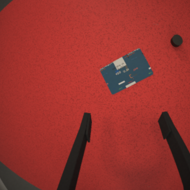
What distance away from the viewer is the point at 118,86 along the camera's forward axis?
0.214 m

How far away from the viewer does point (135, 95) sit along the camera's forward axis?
0.674ft

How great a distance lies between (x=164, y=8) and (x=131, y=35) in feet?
0.310

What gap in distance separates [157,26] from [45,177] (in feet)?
1.838

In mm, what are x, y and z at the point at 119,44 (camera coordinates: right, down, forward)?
(45, -94, 203)

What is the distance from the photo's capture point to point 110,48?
0.209 m

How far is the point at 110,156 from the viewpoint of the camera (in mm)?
240

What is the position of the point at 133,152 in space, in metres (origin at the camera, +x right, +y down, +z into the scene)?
(0.079, 0.122, 0.220)

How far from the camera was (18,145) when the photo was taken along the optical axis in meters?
0.370

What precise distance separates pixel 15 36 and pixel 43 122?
301 millimetres

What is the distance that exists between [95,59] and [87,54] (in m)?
0.020

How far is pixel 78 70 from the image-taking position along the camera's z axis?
0.238 metres

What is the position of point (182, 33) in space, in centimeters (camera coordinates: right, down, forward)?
(16.0, -11.4, 15.7)

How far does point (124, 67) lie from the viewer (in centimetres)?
20.5

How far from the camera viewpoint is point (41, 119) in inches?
11.62

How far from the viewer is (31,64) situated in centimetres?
28.5
